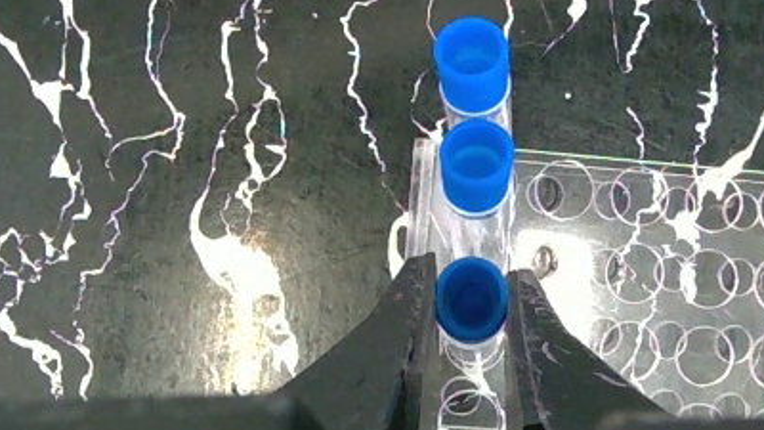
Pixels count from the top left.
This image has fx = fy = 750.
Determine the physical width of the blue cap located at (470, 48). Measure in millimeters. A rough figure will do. 12 mm
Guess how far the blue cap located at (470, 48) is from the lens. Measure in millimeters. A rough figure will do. 129 mm
